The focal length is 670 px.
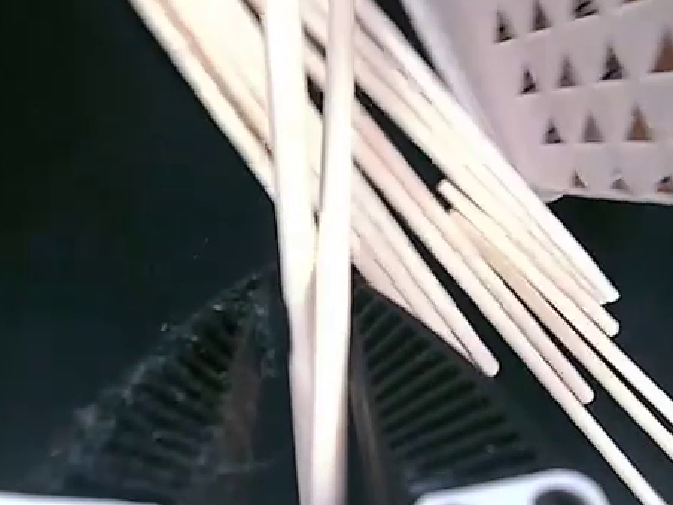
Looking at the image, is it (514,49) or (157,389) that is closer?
(157,389)

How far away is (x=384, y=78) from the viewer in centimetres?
19.2

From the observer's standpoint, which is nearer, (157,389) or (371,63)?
(157,389)

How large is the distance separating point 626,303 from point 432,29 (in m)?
0.113

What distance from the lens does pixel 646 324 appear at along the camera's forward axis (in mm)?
233

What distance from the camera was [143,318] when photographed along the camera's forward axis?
0.591 ft

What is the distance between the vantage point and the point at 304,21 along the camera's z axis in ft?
0.601

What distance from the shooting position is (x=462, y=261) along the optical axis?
0.676 feet

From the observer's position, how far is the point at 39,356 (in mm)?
174

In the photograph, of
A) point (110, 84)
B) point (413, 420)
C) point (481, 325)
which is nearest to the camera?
point (413, 420)

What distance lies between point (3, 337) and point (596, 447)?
7.24 inches

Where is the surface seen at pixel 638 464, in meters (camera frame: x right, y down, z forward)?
(0.103, 0.072, 0.236)

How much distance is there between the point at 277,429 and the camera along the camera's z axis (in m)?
0.193

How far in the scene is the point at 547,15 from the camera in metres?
0.156

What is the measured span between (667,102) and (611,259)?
0.094 metres

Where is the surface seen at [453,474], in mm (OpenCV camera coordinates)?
(15, 28, 89)

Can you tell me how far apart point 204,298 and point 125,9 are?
0.256ft
